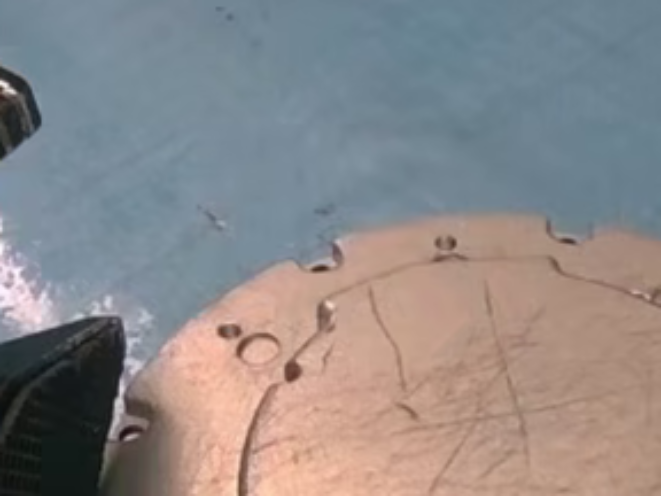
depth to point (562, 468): 0.09 m.
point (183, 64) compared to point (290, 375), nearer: Point (290, 375).
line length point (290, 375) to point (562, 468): 0.03 m.
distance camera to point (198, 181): 0.23 m.
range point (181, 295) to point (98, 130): 0.07 m.
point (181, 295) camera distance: 0.20 m.
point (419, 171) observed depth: 0.21 m.
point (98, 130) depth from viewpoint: 0.25 m.
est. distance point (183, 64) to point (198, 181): 0.05 m.
